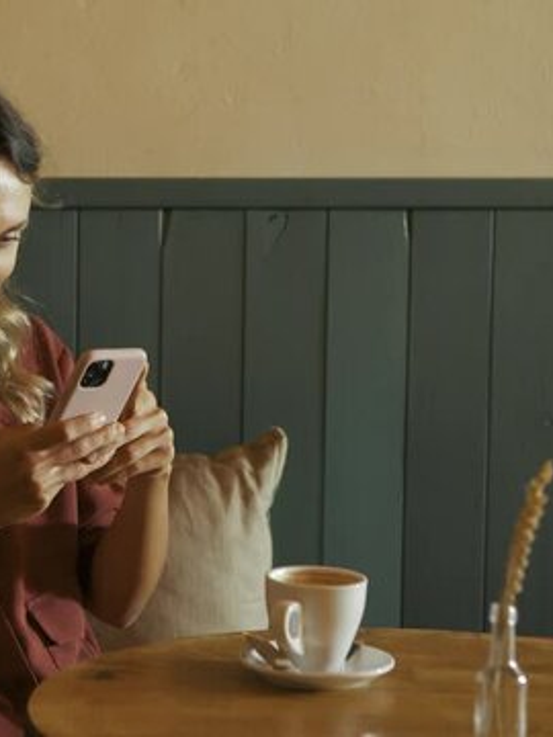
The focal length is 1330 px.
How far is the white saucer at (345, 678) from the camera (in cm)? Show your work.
Edges: (244, 666), (396, 662)
Real size ~ 12.6 cm
Size in pixels = sqrt((396 - 244)**2 + (666 - 662)**2) = 152 px
Depth = focal length * real size / size in pixels = 1330 * 12.6 / 152 = 110.2 cm
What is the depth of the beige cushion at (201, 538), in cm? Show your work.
Edges: (281, 428), (103, 648)
Real size ~ 38.3 cm
Size in pixels = sqrt((281 - 103)**2 + (648 - 428)**2) = 283 px
Depth = focal length * real size / size in pixels = 1330 * 38.3 / 283 = 180.0 cm
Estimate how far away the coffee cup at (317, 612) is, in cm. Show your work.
Edges: (316, 564), (316, 672)
Real size ~ 9.0 cm
Size in pixels = 672 - 564 = 108 px
Depth = focal length * real size / size in pixels = 1330 * 9.0 / 108 = 110.8 cm
